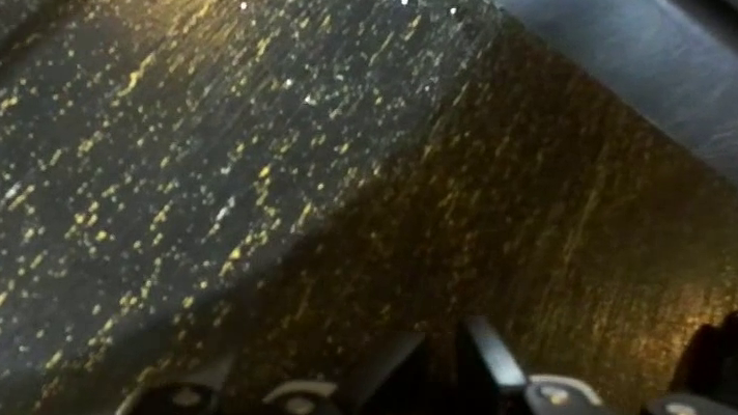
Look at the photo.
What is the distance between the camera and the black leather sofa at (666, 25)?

Approx. 60.5 cm

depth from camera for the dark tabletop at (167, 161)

Approx. 17.2 cm

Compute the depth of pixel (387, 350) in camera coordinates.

Approx. 15.5 cm

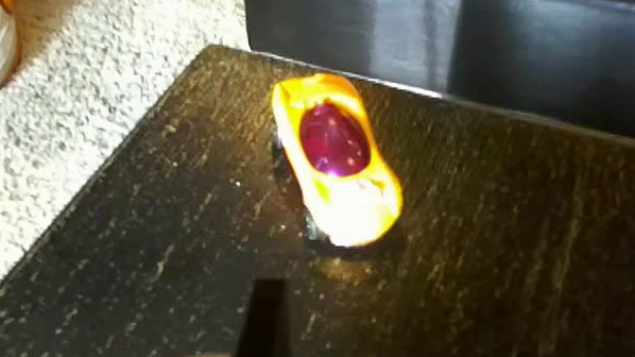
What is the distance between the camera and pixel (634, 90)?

Approx. 65.4 cm

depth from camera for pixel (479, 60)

Approx. 69.0 cm

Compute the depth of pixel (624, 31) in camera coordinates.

Approx. 62.1 cm

